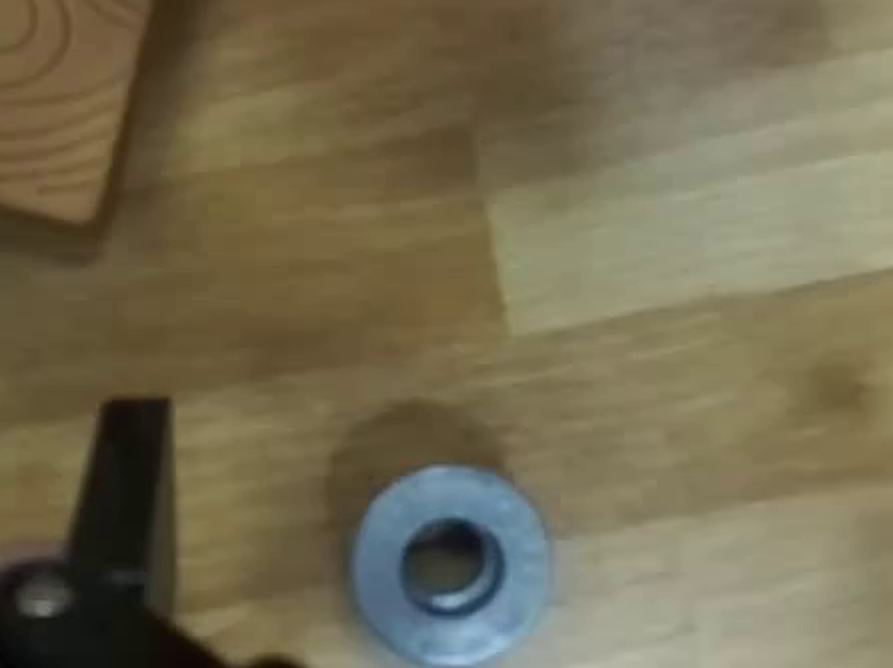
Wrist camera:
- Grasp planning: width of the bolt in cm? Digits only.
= 2.3
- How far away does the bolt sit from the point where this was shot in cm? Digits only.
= 17.0
